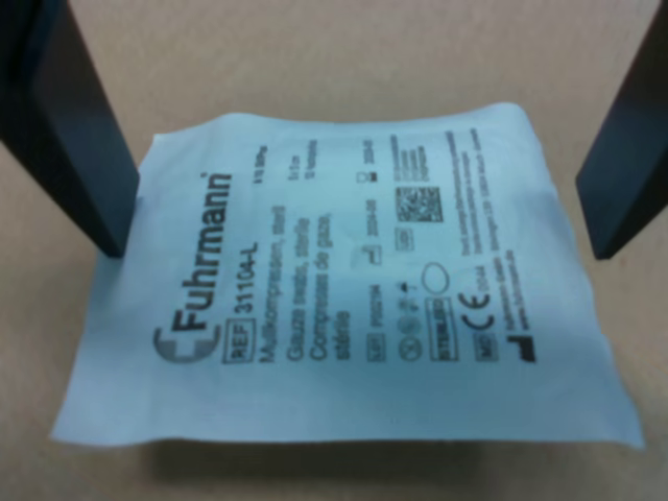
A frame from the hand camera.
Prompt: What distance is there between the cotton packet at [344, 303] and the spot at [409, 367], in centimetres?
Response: 1.4 cm.

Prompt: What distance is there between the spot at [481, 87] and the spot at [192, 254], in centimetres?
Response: 10.0 cm.

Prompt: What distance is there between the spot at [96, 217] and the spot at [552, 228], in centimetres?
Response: 7.7 cm.

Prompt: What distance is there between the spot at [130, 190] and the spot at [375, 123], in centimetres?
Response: 5.1 cm.

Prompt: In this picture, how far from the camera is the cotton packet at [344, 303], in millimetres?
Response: 102 mm.

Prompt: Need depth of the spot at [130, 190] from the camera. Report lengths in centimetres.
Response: 11.7 cm.

